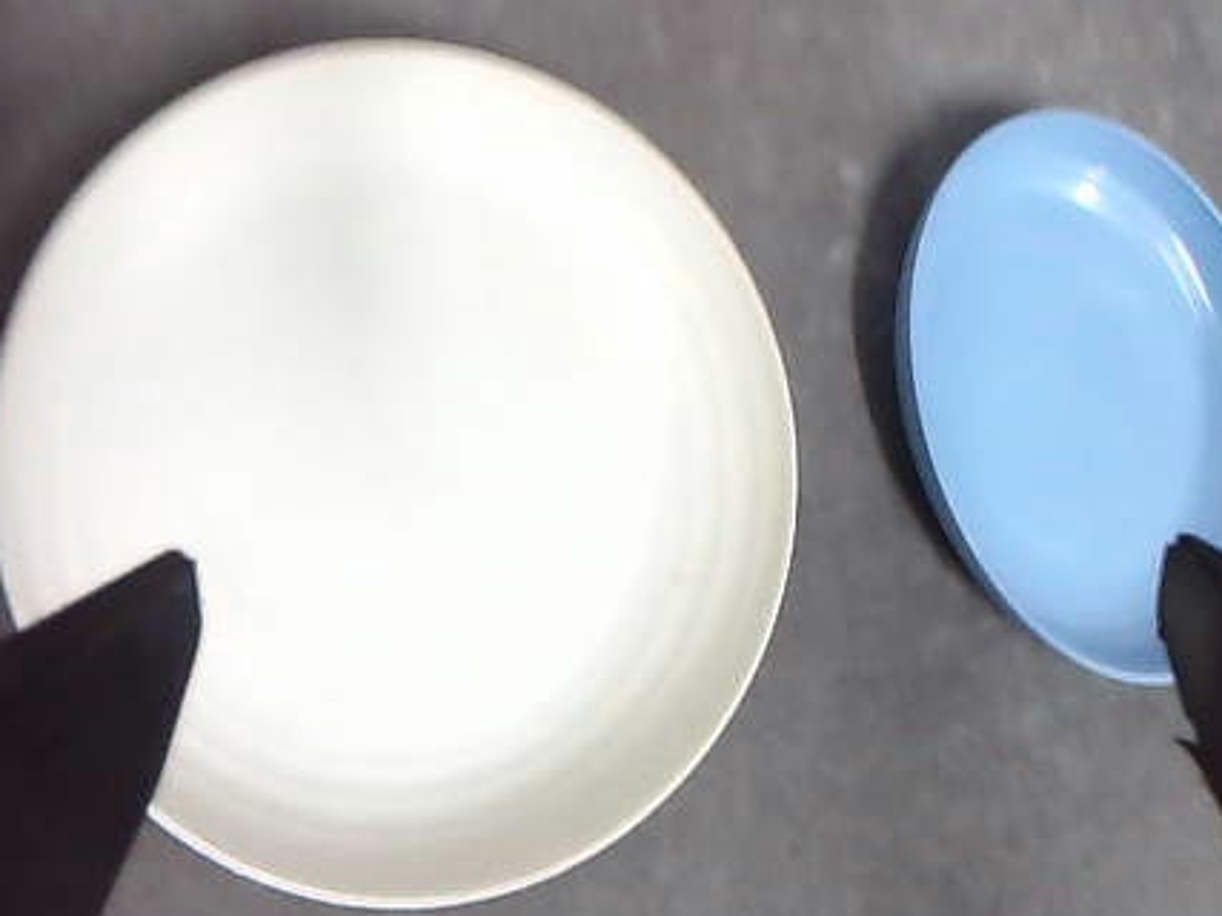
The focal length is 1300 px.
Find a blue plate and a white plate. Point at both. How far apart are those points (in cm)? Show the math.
Blue plate: pixel (1094, 382), depth ~ 47.8 cm
White plate: pixel (393, 468), depth ~ 32.8 cm
Offset across the image ~ 22.4 cm
Depth offset = 47.8 - 32.8 = 15.0 cm
Total distance = sqrt(offset across the image**2 + depth offset**2) = sqrt(22.4**2 + 15.0**2) = 27.0 cm
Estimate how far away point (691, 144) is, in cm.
40.8
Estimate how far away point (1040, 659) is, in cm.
43.6
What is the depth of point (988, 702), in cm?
41.8
